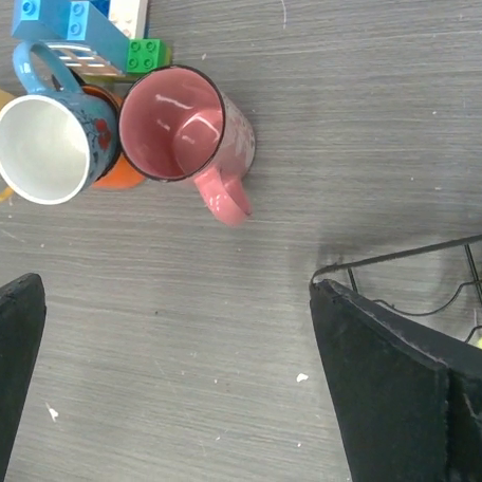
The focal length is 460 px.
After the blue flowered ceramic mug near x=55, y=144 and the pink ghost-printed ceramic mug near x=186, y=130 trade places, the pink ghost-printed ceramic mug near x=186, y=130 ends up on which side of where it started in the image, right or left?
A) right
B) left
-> B
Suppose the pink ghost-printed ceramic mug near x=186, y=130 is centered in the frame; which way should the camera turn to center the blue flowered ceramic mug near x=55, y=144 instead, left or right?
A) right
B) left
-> B
